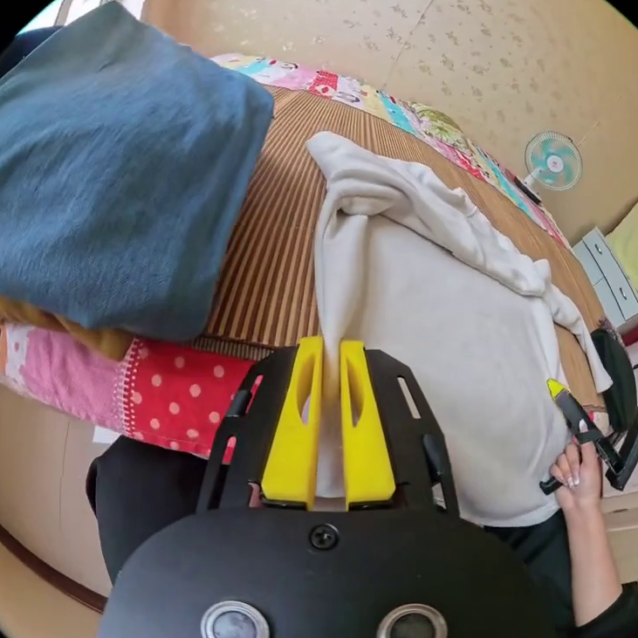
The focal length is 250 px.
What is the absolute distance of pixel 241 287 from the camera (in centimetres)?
20.4

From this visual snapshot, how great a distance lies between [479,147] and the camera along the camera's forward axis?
4.078ft

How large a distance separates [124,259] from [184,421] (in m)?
0.122

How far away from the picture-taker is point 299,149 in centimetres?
36.8

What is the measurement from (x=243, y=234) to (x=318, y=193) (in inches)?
5.25

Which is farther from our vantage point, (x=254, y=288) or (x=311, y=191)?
(x=311, y=191)

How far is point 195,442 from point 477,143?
2.052 meters

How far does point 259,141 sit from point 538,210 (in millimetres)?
1648

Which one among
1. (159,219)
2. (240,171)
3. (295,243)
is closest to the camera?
(159,219)

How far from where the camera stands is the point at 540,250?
0.638 meters

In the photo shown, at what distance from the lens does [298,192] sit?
0.978 feet

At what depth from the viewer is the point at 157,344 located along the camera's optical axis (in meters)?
0.169

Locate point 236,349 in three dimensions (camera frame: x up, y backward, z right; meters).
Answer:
(-0.022, -0.180, -0.062)

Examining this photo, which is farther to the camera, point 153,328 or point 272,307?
point 272,307

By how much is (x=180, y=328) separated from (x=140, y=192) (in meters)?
0.082

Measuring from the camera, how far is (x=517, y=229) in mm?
626

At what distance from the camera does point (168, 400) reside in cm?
16.0

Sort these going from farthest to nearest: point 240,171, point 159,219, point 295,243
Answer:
point 295,243, point 240,171, point 159,219

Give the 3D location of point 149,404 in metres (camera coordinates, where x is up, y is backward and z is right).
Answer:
(-0.061, -0.156, -0.131)

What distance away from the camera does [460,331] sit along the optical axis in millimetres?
261

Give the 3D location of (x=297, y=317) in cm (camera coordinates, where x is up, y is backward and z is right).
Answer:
(0.1, -20.5, -1.8)

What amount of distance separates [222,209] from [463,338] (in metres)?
0.274

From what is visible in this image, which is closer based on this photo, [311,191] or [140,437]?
[140,437]
